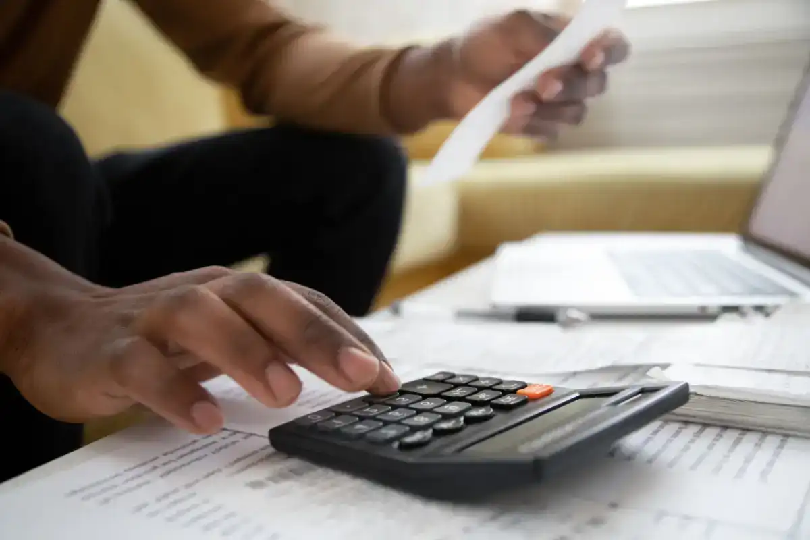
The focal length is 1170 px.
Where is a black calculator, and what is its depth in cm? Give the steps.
Pixel: (473, 433)
Edges: (275, 446), (687, 401)
Apparent span = √((687 − 275)² + (446 − 401)²) = 414 px
True span ≈ 18.6 cm
Distance from the camera = focal length × true span / apparent span = 1170 × 18.6 / 414 = 52.6 cm
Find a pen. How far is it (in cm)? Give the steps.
Pixel: (495, 312)
Edges: (391, 309), (587, 317)
Apparent span = √((587 − 391)² + (317 − 309)²) = 196 px
True span ≈ 13.9 cm
Distance from the camera = focal length × true span / apparent span = 1170 × 13.9 / 196 = 83.0 cm
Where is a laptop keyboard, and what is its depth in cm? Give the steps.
Pixel: (692, 275)
Edges: (614, 263), (794, 292)
Apparent span = √((794 − 614)² + (292 − 263)²) = 182 px
True span ≈ 14.2 cm
Distance from the camera = focal length × true span / apparent span = 1170 × 14.2 / 182 = 91.3 cm
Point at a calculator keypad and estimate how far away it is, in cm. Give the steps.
Pixel: (424, 410)
Edges: (298, 422), (551, 389)
Apparent span = √((551 − 298)² + (422 − 389)²) = 255 px
True span ≈ 12.0 cm
Distance from the camera = focal length × true span / apparent span = 1170 × 12.0 / 255 = 55.1 cm
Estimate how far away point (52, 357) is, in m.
0.577
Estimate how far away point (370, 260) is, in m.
1.079
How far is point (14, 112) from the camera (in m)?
0.792
